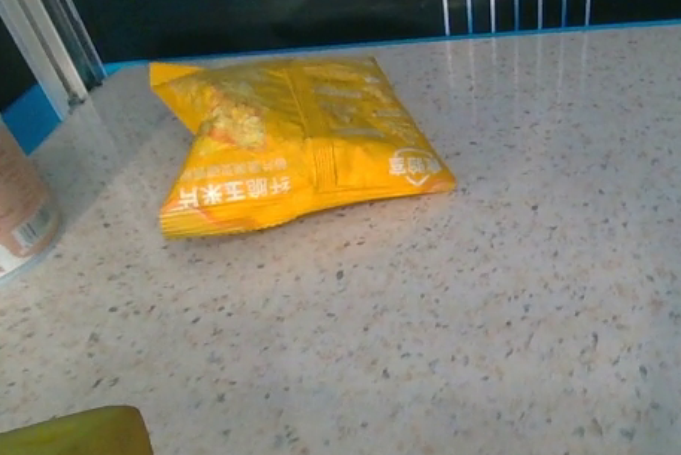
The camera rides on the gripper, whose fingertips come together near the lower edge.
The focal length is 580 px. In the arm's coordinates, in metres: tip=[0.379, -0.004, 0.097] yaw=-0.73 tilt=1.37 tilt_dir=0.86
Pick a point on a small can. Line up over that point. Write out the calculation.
Small can: at (2, 211)
Going straight down, the gripper lands: below the picture
Error right in the picture: about -0.202 m
Error up in the picture: about 0.156 m
Picture right, in the arm's axes = (cos(yaw), sin(yaw)) = (cos(-0.73), sin(-0.73)) = (0.745, -0.667)
Picture up, in the arm's axes = (-sin(yaw), cos(yaw)) = (0.667, 0.745)
Move = error right * picture right + error up * picture up = -0.202 * (0.745, -0.667) + 0.156 * (0.667, 0.745) = (-0.046, 0.251) m
New position = tip + move = (0.379, -0.004) + (-0.046, 0.251) = (0.333, 0.247) m
Length of the move = sqrt((-0.046)^2 + 0.251^2) = 0.255 m
Already lined up (within 0.02 m)? 0.255 >= 0.02, so no
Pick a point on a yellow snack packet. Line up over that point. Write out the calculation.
Yellow snack packet: at (300, 136)
Going straight down, the gripper lands: below the picture
Error right in the picture: about -0.064 m
Error up in the picture: about 0.178 m
Picture right, in the arm's axes = (cos(yaw), sin(yaw)) = (cos(-0.73), sin(-0.73)) = (0.745, -0.667)
Picture up, in the arm's axes = (-sin(yaw), cos(yaw)) = (0.667, 0.745)
Move = error right * picture right + error up * picture up = -0.064 * (0.745, -0.667) + 0.178 * (0.667, 0.745) = (0.071, 0.175) m
New position = tip + move = (0.379, -0.004) + (0.071, 0.175) = (0.450, 0.171) m
Length of the move = sqrt(0.071^2 + 0.175^2) = 0.189 m
Already lined up (within 0.02 m)? 0.189 >= 0.02, so no
